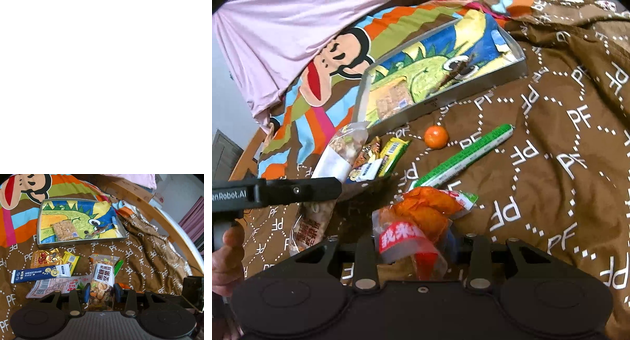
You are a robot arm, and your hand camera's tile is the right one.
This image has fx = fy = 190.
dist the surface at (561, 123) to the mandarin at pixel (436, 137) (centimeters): 16
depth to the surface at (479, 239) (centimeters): 9
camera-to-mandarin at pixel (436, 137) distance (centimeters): 26
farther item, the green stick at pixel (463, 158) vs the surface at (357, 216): surface at (357, 216)
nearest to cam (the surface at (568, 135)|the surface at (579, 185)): surface at (579, 185)
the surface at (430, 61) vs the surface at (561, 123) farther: surface at (430, 61)
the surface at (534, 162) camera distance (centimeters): 17
